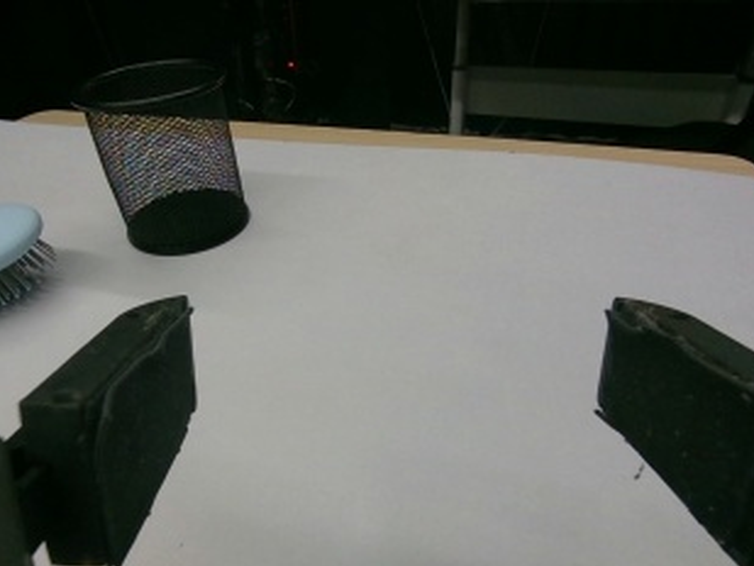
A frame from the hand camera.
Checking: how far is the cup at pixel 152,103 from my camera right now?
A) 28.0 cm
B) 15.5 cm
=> A
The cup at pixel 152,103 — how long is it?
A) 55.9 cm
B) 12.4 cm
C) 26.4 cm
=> B
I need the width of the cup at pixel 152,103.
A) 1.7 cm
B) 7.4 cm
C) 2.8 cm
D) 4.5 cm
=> B
